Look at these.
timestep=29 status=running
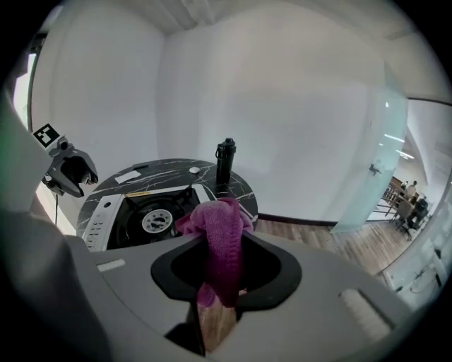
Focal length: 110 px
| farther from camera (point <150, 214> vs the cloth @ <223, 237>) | Point <150, 214>. |
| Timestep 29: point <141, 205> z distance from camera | 224 mm. |
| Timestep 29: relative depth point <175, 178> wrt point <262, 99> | -205 mm. |
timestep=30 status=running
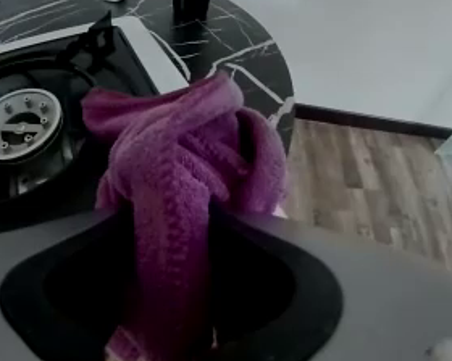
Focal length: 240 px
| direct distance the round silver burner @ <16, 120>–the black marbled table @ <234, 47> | 329 mm. |
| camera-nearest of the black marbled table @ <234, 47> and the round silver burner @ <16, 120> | The round silver burner. |
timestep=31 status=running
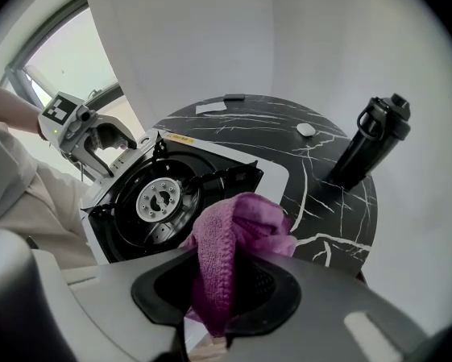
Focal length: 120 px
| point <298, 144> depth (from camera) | 314 mm. |
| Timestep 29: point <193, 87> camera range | 750 mm. |
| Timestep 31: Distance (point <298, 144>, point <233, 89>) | 799 mm. |
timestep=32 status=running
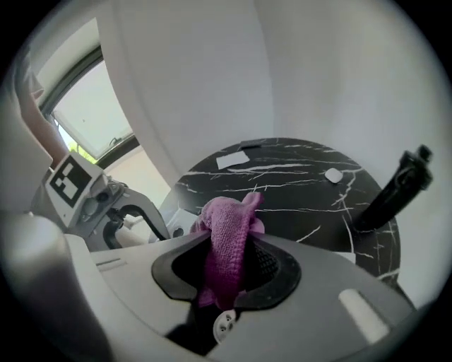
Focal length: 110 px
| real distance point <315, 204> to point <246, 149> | 372 mm. |
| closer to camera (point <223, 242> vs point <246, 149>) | Point <223, 242>. |
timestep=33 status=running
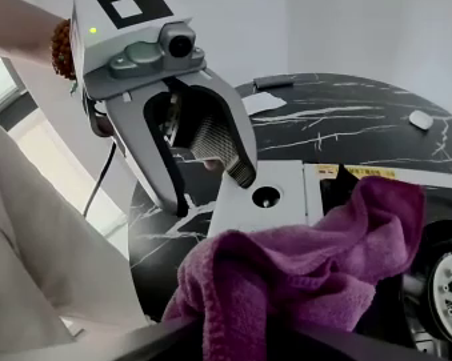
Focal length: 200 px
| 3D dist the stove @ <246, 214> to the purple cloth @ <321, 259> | 71 mm. |
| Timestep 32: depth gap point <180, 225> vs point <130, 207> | 64 mm. |
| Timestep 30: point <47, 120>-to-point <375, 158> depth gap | 1185 mm. |
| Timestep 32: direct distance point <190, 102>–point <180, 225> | 698 mm. |
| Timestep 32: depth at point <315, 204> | 231 mm. |
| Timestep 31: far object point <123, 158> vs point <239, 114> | Point <239, 114>. |
